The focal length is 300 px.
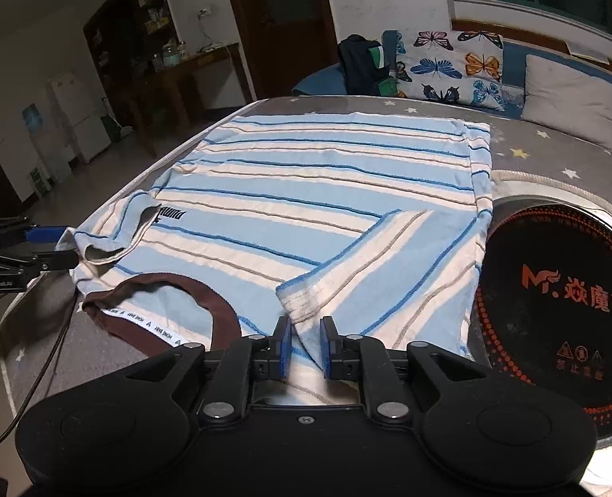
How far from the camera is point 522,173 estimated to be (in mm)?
262

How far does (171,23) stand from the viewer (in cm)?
210.6

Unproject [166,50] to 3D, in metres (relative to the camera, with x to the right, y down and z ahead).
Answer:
(-1.282, -1.830, 2.062)

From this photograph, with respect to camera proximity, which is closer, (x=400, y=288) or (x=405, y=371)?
(x=405, y=371)

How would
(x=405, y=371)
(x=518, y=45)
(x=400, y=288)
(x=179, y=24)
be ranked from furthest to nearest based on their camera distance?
(x=179, y=24) → (x=518, y=45) → (x=400, y=288) → (x=405, y=371)

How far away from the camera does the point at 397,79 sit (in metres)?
1.331

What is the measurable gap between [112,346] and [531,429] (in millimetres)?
250

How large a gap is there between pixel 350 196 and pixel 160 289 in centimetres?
18.2

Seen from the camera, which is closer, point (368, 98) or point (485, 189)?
point (485, 189)

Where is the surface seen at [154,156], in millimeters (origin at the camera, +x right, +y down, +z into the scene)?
(-1371, -841, 2355)

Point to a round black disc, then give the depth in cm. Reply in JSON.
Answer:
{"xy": [545, 281], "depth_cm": 17.8}

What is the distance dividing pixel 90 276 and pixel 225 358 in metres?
0.246

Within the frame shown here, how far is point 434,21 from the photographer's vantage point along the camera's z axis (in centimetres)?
127.4

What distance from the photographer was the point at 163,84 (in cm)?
167.3

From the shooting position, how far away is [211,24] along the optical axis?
1.958m

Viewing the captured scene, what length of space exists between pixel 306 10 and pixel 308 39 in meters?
0.270

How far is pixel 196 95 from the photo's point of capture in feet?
8.570

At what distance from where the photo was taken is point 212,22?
1.943 meters
